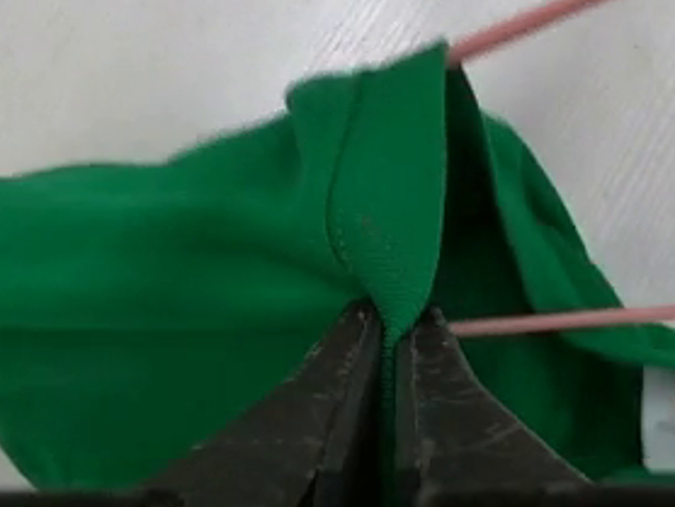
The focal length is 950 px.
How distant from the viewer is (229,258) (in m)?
0.191

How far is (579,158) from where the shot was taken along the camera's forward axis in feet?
1.260

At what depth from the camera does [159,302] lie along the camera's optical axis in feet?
0.642

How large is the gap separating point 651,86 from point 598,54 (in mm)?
26

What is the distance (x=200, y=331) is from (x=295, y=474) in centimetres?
11.2

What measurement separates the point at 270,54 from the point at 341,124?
0.723 ft

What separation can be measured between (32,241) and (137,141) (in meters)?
0.185

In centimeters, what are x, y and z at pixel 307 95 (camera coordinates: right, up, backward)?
(-0.6, 3.2, -19.5)

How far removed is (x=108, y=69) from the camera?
39.8 cm

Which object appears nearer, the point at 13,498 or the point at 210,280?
the point at 13,498

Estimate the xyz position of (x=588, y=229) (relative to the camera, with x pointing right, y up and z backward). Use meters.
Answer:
(0.103, 0.010, -0.381)

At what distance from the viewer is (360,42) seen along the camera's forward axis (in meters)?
0.394

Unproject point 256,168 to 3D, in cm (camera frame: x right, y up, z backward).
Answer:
(-1.7, 1.8, -19.9)

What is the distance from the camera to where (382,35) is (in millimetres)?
394

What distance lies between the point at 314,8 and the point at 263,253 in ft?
0.770

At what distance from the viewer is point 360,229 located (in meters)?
0.175

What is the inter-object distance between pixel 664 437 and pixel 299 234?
0.150 metres

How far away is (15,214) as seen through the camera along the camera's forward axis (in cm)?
22.2

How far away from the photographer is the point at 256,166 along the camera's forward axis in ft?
0.655
